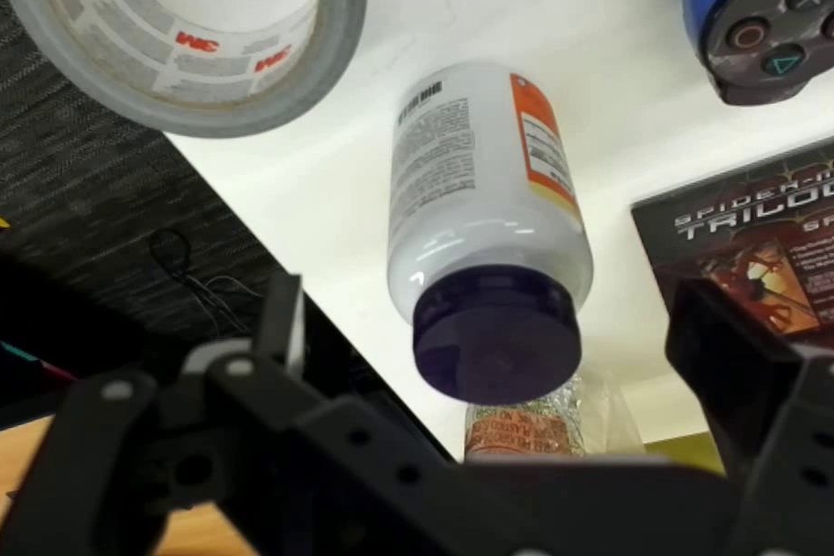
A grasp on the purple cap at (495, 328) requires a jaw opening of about 44 millimetres.
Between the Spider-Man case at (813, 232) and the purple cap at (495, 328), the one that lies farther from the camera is the Spider-Man case.
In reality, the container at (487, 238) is 57 millimetres wide.
